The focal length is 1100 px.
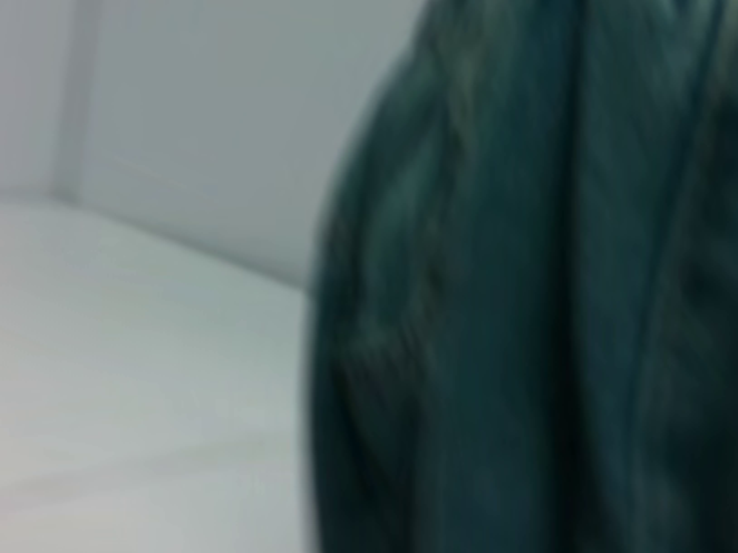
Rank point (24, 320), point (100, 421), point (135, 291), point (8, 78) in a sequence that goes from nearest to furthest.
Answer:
point (100, 421) → point (24, 320) → point (135, 291) → point (8, 78)

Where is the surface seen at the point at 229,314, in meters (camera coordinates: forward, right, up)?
(0.871, -0.111, -0.030)

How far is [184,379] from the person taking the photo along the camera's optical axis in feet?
2.223

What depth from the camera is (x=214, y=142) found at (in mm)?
1085

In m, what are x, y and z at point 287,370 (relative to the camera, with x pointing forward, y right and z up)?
(0.748, -0.055, -0.064)

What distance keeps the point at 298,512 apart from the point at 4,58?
2.358ft

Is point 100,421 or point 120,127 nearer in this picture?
point 100,421

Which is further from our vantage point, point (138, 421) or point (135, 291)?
point (135, 291)

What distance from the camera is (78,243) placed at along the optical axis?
1023mm

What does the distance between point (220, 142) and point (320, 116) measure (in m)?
0.121

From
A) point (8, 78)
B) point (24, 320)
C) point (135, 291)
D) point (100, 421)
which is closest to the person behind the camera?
point (100, 421)

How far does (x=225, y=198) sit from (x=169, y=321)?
0.971 feet

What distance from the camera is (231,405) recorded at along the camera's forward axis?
64.9 centimetres

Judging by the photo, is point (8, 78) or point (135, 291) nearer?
point (135, 291)

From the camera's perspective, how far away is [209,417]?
0.620 m

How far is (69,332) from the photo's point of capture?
727mm

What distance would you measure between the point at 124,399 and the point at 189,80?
54.4 cm

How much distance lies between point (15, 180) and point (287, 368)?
0.509m

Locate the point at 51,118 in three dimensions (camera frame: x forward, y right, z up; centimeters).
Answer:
(113.3, -32.9, 16.4)

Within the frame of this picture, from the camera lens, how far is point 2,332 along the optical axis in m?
0.696

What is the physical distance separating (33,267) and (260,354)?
9.27 inches

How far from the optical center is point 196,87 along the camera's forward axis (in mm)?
1089

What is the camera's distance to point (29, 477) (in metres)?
0.492
